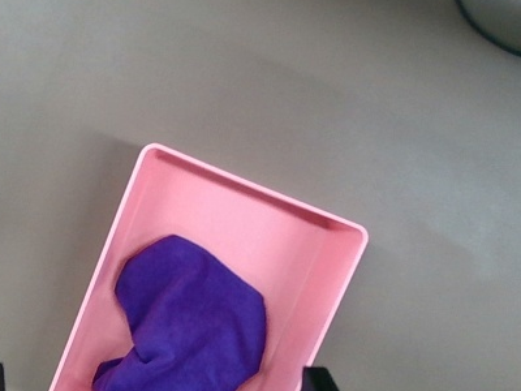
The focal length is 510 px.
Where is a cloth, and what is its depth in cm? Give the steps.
Pixel: (188, 336)
Opposite edges: (130, 325), (263, 357)
Size in the image = √((263 − 130)² + (357 − 325)²) = 137 px
Real size ≈ 16.2 cm
Distance from the camera = focal length × real size ÷ size in the image = 510 × 16.2 ÷ 137 = 60.3 cm
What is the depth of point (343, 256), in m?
0.53
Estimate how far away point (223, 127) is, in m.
0.59
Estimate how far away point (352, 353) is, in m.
0.62
